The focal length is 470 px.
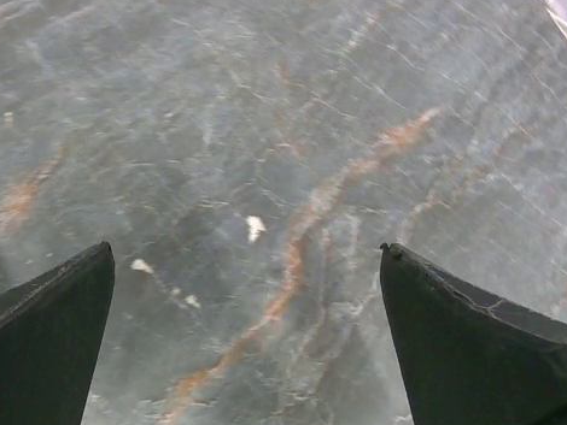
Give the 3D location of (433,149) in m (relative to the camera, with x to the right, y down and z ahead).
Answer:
(0.066, -0.028, 0.213)

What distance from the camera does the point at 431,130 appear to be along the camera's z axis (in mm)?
215

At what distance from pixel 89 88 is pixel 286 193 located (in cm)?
9.7

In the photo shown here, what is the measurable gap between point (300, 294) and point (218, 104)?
8.9cm

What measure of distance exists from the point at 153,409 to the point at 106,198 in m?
0.083

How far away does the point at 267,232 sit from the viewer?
19.2 cm

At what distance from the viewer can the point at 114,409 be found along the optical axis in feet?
0.546

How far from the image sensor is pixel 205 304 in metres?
0.181

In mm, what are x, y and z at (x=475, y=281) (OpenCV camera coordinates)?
(79, 28, 199)

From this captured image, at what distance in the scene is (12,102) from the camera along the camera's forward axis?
0.626ft

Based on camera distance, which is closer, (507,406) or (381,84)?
(507,406)

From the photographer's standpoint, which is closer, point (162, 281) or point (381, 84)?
point (162, 281)

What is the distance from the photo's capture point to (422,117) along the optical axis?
21.6 centimetres

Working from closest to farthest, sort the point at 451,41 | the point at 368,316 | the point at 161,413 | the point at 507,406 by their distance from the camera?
the point at 507,406
the point at 161,413
the point at 368,316
the point at 451,41

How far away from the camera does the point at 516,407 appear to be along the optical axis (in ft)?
0.255

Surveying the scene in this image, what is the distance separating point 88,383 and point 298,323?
8.4cm

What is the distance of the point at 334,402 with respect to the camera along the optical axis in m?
0.178

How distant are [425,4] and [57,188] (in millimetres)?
192

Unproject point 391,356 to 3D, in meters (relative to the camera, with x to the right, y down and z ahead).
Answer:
(0.041, 0.056, 0.186)

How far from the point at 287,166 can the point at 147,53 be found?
0.266 feet

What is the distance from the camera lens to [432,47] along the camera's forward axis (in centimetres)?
22.7

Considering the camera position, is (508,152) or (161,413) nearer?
(161,413)

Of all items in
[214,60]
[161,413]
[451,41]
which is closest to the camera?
[161,413]
